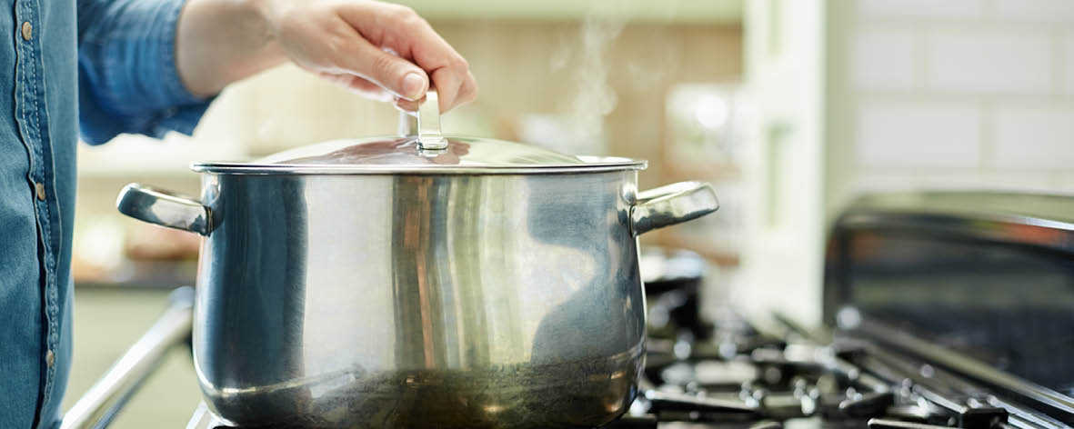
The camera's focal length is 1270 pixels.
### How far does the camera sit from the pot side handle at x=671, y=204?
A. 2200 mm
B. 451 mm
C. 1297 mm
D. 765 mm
D.

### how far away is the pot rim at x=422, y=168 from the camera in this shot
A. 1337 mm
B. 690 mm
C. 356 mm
B.

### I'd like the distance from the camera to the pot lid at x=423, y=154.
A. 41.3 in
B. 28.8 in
B.

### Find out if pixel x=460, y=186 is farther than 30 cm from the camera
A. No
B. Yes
B.

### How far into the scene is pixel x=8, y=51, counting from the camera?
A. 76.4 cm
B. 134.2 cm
A.

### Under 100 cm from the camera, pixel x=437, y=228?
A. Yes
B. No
A.

